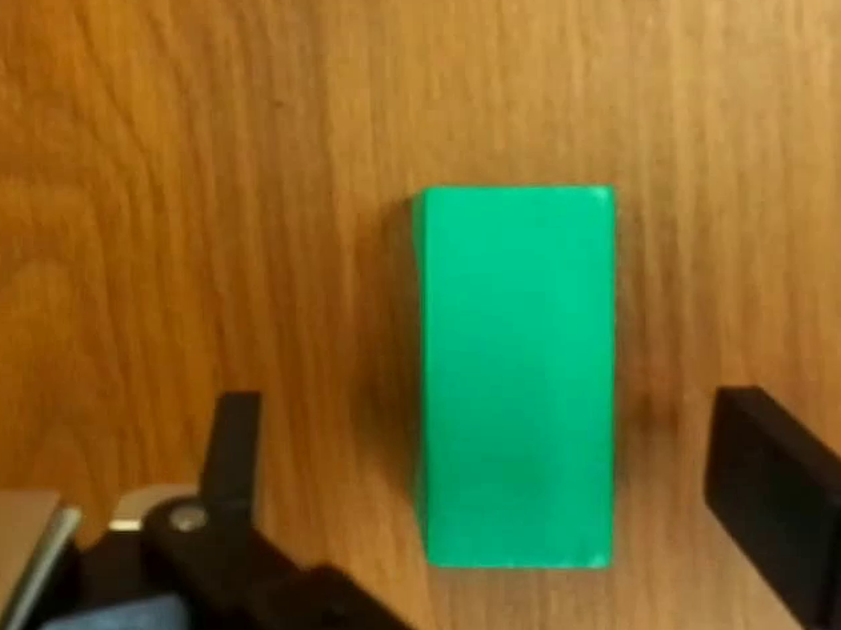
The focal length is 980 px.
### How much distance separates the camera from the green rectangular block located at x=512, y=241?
About 15.9 cm

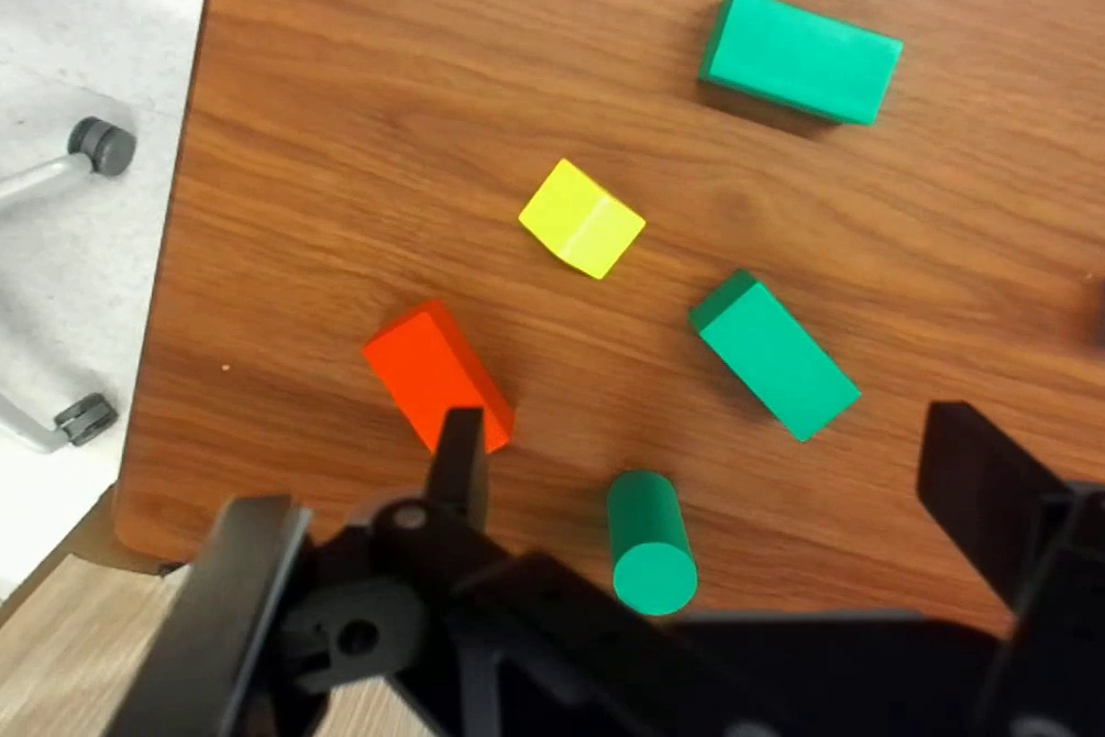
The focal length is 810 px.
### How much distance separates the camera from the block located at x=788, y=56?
About 28.2 cm

